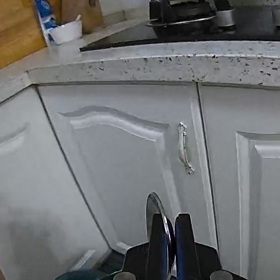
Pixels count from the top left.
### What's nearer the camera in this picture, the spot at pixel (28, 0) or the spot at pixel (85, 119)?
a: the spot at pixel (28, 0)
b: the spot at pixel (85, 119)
b

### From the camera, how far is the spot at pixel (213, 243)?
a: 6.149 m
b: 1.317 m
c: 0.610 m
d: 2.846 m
c

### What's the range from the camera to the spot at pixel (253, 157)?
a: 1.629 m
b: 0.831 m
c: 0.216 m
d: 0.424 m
d

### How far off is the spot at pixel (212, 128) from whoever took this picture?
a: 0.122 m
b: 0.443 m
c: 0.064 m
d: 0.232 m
b

